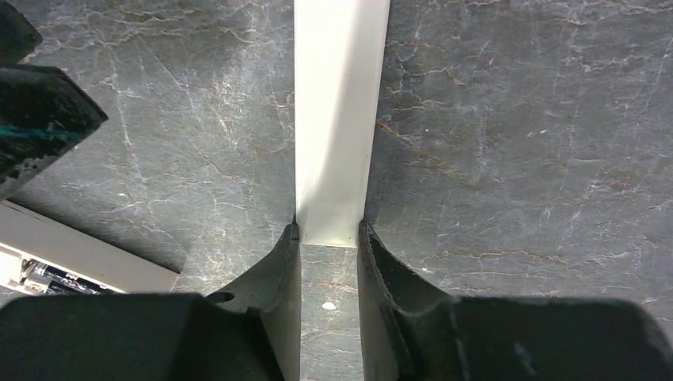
the white cover strip near (340, 25) ahead of fingertips along the approach axis: 2.7 centimeters
the white cover strip near (340, 25) horizontal offset from tool tip: right by 0.3 centimeters
the dark battery near (80, 285) lateral offset from jaws: left by 11.2 centimeters
depth of the dark battery near (80, 285): 15.1 centimeters
